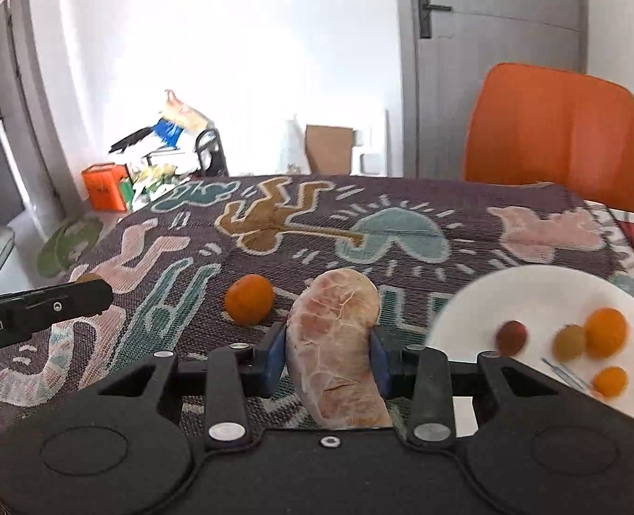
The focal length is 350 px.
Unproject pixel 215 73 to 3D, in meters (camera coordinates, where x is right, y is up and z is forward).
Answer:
(-0.550, 0.973, 1.625)

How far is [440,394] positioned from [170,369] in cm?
6.5

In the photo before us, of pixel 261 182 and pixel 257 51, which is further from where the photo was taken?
pixel 257 51

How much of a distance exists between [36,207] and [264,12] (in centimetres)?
264.8

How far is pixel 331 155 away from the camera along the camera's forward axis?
5.444 ft

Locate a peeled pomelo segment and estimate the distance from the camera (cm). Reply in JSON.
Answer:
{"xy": [337, 349], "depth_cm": 11.3}

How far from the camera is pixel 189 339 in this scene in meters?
0.276

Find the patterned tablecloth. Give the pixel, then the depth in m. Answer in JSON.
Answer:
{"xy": [414, 236], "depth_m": 0.352}

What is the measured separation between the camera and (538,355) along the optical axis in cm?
21.2

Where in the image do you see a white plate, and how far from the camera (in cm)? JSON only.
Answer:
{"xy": [531, 294], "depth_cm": 23.3}

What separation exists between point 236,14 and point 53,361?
5.708 ft

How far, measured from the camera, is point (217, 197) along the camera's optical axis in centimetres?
49.4

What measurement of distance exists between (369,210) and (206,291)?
210 mm

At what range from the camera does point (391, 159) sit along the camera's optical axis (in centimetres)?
163.8

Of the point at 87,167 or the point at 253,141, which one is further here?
the point at 87,167

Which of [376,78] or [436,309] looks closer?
[436,309]

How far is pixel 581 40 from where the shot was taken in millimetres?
980

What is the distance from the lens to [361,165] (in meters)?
1.680

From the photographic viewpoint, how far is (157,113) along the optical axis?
1850 millimetres

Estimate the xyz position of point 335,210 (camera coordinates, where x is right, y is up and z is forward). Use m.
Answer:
(0.022, 0.056, 0.414)
